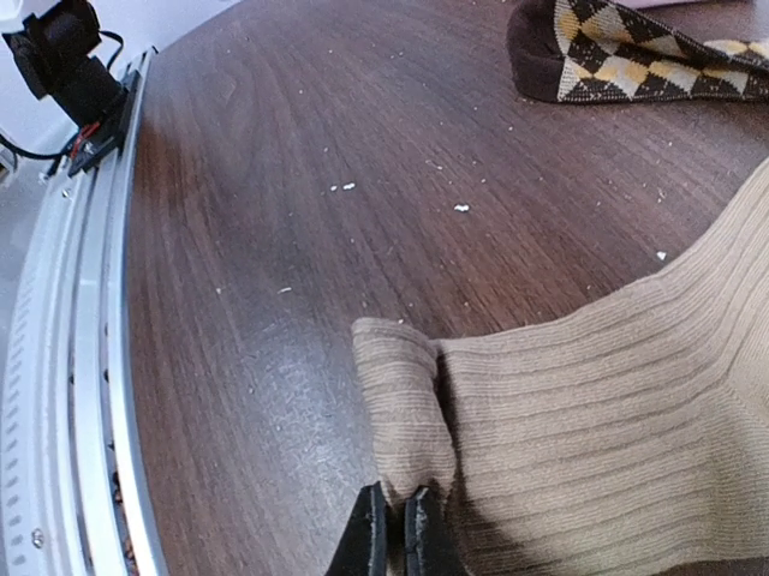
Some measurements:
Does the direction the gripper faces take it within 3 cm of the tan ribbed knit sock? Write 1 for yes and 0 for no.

0

